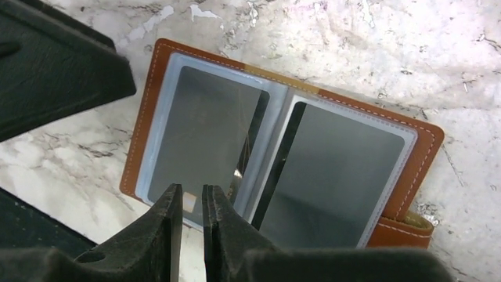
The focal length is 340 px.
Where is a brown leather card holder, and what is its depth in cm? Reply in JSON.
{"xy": [318, 149], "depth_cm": 16.8}
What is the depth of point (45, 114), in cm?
10.5
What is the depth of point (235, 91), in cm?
18.2
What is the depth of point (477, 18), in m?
0.15
